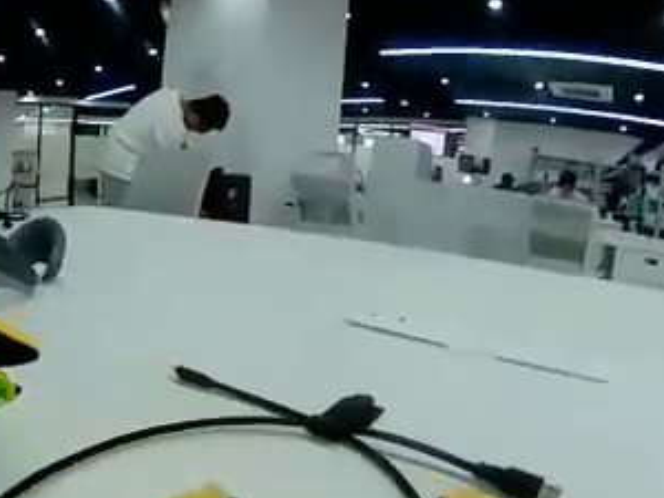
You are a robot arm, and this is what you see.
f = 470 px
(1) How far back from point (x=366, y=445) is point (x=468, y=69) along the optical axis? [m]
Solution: 5.66m
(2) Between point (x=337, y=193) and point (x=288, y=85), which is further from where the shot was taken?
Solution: point (x=288, y=85)
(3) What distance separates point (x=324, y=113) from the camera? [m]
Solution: 3.83m
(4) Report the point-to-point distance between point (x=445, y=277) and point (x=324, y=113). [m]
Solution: 3.22m
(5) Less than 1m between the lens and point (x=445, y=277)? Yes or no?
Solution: yes
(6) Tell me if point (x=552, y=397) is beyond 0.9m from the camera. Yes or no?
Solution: no
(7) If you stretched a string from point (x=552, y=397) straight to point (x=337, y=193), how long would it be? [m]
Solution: 2.63m
